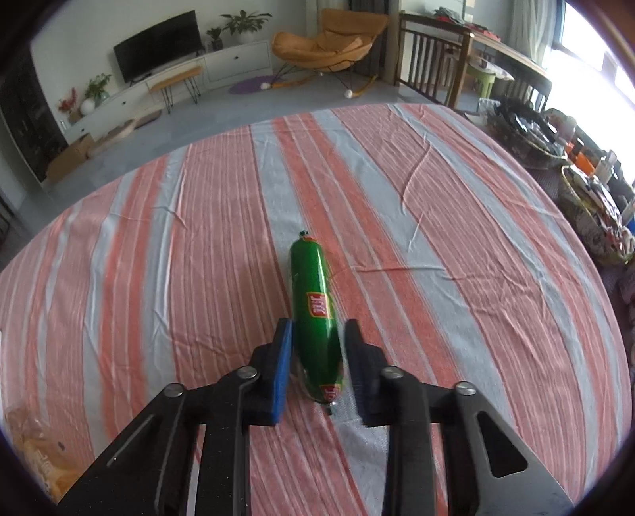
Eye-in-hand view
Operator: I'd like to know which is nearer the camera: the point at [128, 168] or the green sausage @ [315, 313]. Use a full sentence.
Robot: Depth-wise, of the point at [128, 168] and the green sausage @ [315, 313], the nearer is the green sausage @ [315, 313].
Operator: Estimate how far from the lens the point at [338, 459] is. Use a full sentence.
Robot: The point at [338, 459] lies at roughly 9.7 cm from the camera.
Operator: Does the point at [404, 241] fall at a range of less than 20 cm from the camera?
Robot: Yep
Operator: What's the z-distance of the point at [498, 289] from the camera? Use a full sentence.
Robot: The estimated depth of the point at [498, 289] from the camera is 13.9 cm.
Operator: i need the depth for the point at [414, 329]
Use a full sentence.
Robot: Relative to the camera, the point at [414, 329] sits at a depth of 13.2 cm.
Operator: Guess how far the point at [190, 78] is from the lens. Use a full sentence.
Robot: Relative to the camera, the point at [190, 78] sits at a depth of 152.8 cm.
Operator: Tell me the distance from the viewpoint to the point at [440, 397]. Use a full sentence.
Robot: From the viewpoint of this photo, the point at [440, 397] is 6.7 cm away.
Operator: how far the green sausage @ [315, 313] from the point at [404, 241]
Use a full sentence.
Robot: The real-world distance between the green sausage @ [315, 313] and the point at [404, 241] is approximately 8.8 cm.
